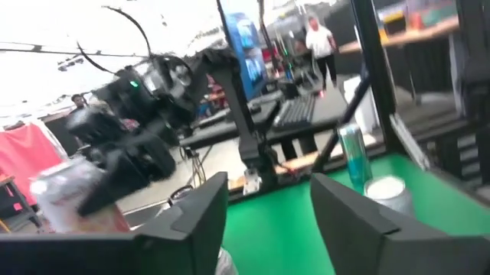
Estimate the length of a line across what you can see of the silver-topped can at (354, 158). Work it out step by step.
True size ≈ 4.8 cm
Edge pixels: (347, 160), (367, 155)
Size in the image = √((367 − 347)² + (160 − 155)²) = 21 px
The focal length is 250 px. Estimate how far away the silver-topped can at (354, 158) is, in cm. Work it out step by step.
Depth = focal length × true size ÷ size in the image = 250 × 4.8 ÷ 21 = 57.1 cm
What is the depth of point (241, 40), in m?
1.11
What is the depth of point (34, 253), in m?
0.04
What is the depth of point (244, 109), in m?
0.68
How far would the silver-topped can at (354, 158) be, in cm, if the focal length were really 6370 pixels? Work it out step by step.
Depth = focal length × true size ÷ size in the image = 6370 × 4.8 ÷ 21 = 1456.0 cm
